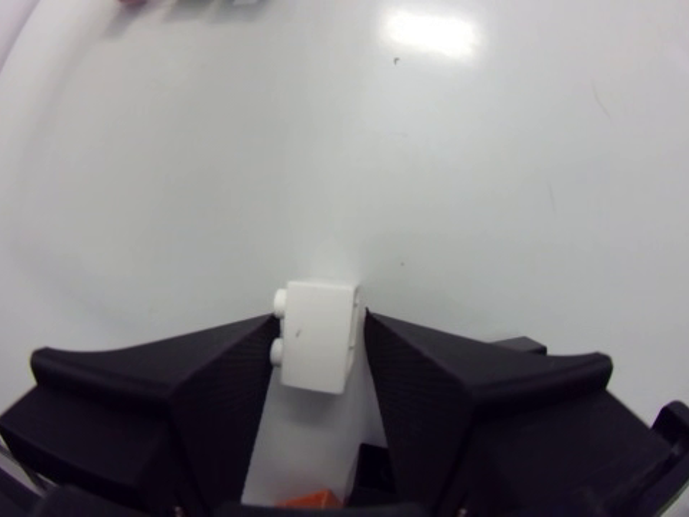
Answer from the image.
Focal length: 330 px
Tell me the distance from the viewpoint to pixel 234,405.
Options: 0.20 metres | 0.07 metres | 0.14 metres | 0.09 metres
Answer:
0.07 metres
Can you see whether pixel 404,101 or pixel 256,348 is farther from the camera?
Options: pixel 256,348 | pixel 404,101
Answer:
pixel 404,101
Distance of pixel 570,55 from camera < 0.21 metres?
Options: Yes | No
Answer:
Yes
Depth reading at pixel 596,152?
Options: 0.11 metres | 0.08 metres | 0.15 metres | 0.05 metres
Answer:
0.11 metres
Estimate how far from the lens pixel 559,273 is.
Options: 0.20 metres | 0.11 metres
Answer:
0.11 metres
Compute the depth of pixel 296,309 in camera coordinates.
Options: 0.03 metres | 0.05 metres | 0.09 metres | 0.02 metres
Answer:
0.09 metres
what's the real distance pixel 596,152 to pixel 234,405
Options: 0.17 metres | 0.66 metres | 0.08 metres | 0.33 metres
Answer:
0.17 metres
